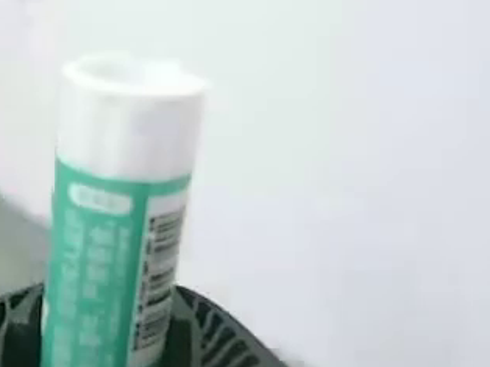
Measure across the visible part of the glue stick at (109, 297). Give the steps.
Physical span ≈ 1.9 cm
Edges: (46, 292), (170, 303)
Span in pixels = √((170 − 46)² + (303 − 292)²) = 124 px
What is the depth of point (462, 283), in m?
0.43
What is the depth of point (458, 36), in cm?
39.4
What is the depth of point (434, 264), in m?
0.44
